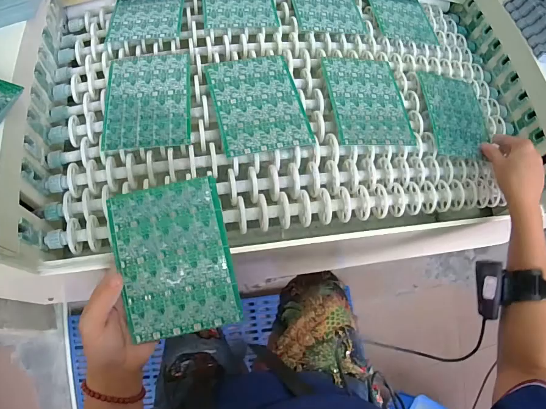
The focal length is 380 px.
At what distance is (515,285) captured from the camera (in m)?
0.372

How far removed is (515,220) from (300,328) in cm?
41.6

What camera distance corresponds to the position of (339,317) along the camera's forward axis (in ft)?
2.208

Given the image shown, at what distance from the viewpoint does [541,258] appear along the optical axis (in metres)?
0.363

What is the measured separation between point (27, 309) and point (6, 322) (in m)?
0.129

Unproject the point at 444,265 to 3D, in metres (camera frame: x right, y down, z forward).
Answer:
(0.705, 0.231, 1.414)

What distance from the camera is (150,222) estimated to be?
33.5cm

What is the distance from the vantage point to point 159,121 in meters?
0.419

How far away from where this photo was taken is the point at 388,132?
459 mm

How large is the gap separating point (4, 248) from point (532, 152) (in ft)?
1.978

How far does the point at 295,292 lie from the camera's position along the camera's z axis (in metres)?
0.795

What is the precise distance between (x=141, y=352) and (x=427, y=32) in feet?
2.037

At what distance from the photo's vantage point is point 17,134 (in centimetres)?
33.2

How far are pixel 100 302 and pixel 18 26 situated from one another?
355mm

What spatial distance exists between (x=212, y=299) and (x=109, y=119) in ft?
0.827

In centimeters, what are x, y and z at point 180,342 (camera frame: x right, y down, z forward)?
(-17.9, 26.6, 67.8)

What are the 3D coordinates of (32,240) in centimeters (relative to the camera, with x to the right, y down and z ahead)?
(-25.8, 3.2, 34.6)

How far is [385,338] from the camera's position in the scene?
1.307m
